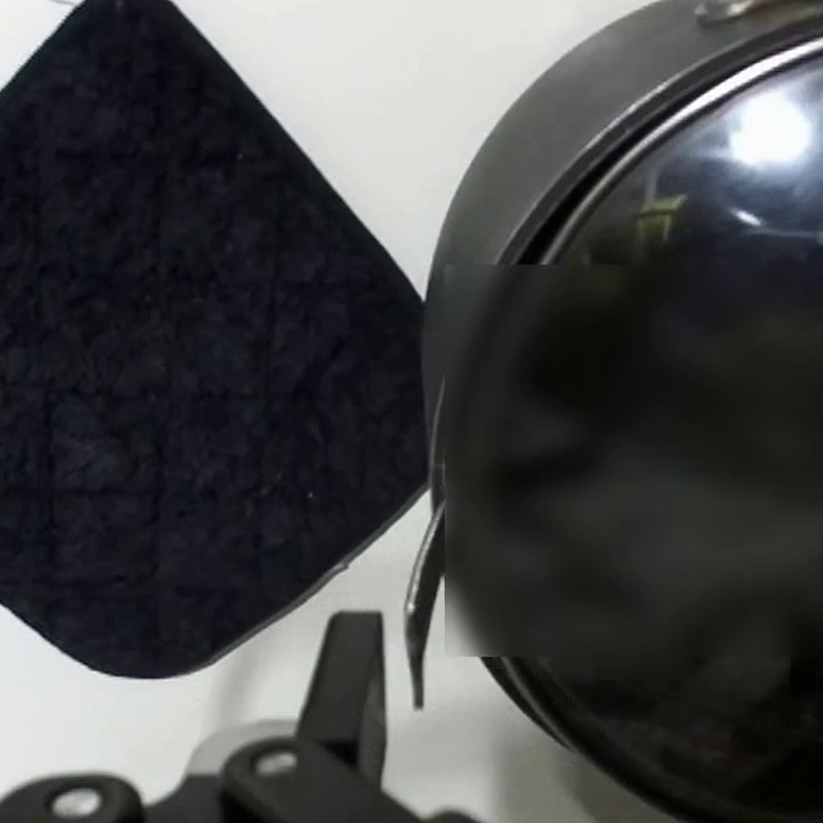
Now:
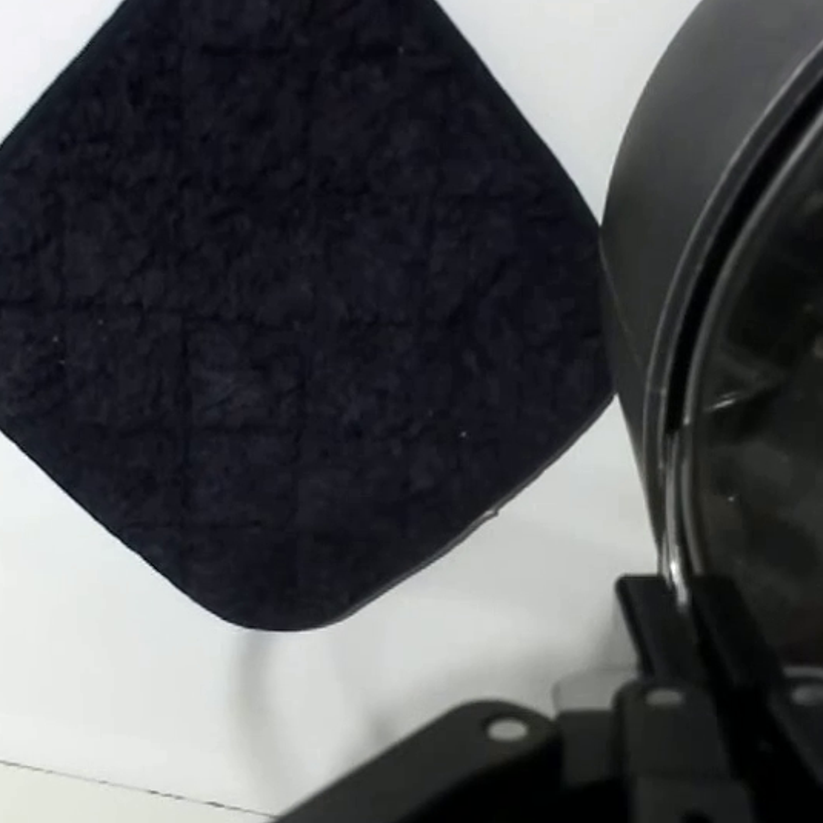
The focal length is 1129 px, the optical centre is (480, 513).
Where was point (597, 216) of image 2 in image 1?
[422, 301]
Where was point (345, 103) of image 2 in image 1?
[192, 202]
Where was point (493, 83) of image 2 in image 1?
[326, 187]
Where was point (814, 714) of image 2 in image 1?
on the gripper
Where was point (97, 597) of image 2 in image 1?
out of view
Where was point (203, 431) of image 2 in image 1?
[63, 494]
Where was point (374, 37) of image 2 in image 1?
[218, 145]
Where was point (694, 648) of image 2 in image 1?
on the gripper
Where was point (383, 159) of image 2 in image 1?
[228, 251]
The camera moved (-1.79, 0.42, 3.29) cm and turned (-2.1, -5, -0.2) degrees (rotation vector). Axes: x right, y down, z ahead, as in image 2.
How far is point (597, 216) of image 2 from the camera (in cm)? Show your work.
Same point in image 1: (422, 301)
Lens distortion: small
Without the rotation = (422, 301) rotated by (2.1, 5, 0.2) degrees = (521, 258)
Disparity in x = 521 - 597 = -76 px
Pixels from centre = 521 - 480 = 41 px
Depth = (focal length · move right - pixels from centre · move ahead) / disparity = (1129 · (-1.79) - 41 · 3.29) / (-76) = (-2020.91 - 134.89) / (-76) = -2155.8 / (-76) = 28.4 cm
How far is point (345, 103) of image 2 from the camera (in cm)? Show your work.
Same point in image 1: (192, 202)
Lens distortion: small
Without the rotation = (192, 202) rotated by (2.1, 5, 0.2) degrees = (294, 162)
Disparity in y = 162 - 103 = 59 px
Pixels from centre = 162 - 513 = -351 px
Depth = (focal length · move down - pixels from centre · move ahead) / disparity = (1129 · 0.42 - (-351) · 3.29) / 59 = (474.18 - (-1154.79)) / 59 = 1628.97 / 59 = 27.6 cm
